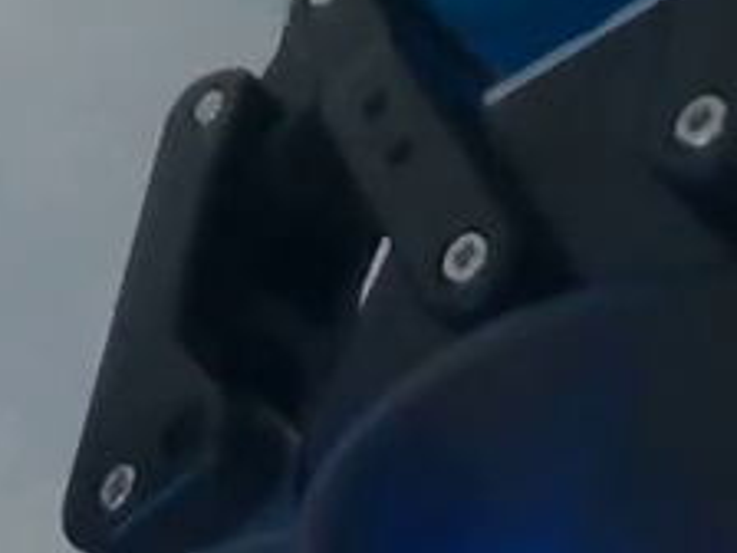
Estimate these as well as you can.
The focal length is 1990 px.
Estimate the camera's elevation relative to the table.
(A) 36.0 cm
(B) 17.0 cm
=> (A) 36.0 cm
